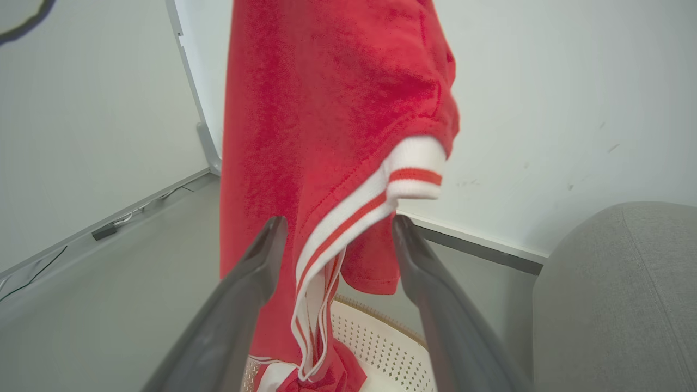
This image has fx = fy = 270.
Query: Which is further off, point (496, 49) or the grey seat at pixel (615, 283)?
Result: point (496, 49)
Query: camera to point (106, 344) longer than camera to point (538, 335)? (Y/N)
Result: Y.
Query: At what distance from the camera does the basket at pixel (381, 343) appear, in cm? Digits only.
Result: 44.9
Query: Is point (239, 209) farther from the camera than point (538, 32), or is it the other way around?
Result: point (538, 32)
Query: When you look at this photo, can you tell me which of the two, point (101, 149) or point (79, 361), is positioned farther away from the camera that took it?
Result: point (101, 149)
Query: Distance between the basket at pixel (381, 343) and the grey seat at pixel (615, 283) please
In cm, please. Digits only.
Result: 32.7
